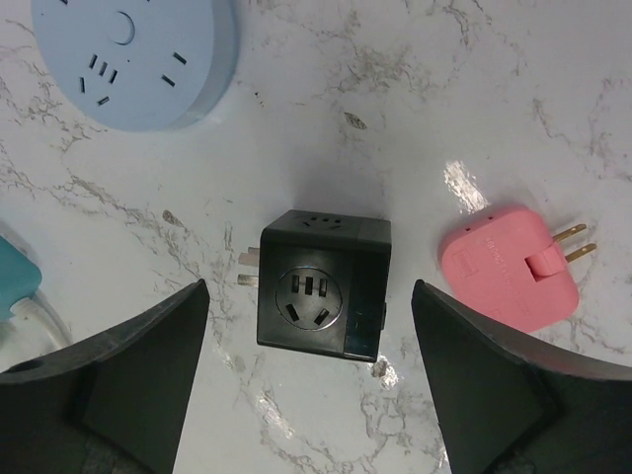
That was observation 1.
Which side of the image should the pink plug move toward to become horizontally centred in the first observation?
left

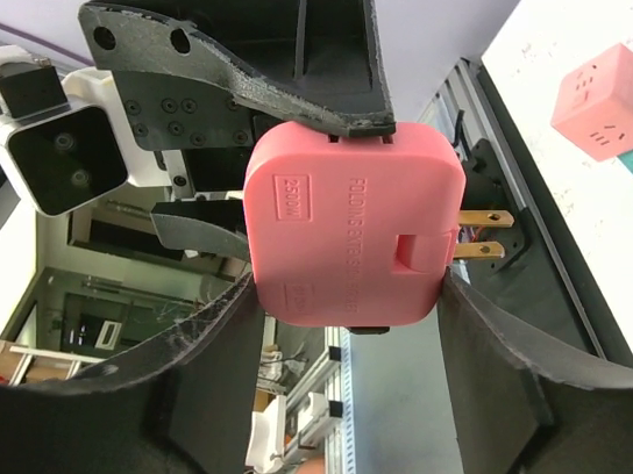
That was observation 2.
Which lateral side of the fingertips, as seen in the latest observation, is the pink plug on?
right

